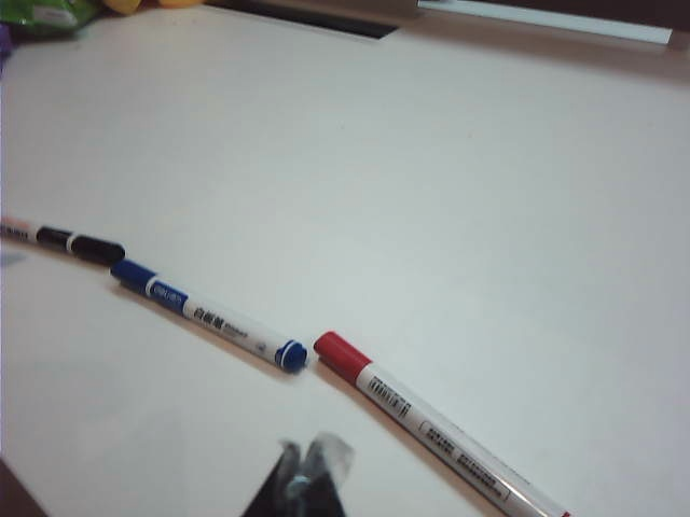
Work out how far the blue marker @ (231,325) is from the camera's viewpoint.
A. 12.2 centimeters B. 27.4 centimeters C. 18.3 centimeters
B.
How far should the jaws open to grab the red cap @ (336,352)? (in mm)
15 millimeters
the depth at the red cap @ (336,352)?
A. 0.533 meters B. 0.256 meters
B.
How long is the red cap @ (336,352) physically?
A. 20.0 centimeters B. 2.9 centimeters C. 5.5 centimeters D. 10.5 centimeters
B.
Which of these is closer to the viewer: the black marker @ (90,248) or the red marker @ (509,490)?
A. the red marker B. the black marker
A.
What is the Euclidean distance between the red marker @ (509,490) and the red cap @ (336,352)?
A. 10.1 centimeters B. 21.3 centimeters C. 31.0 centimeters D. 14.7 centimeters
A.
